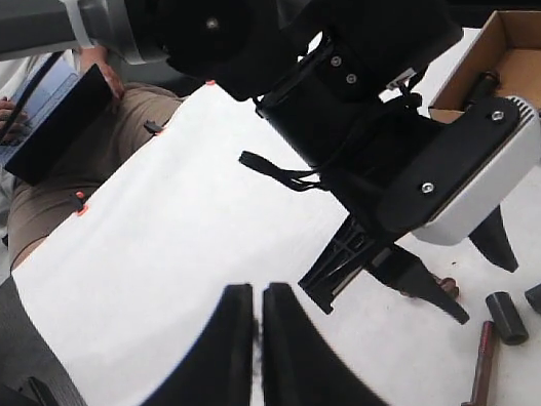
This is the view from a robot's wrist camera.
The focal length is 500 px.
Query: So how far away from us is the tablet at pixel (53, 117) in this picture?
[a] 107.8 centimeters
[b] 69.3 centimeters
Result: a
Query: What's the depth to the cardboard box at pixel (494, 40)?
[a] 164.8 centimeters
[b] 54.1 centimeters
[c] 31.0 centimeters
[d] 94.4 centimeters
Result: b
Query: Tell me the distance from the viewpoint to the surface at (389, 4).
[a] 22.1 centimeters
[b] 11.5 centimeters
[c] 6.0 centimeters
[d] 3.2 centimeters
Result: a
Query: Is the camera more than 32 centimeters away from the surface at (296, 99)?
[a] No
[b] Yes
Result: a
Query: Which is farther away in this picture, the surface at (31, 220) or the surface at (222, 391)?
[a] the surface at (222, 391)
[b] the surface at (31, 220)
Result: b
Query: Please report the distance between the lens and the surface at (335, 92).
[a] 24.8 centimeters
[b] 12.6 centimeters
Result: a
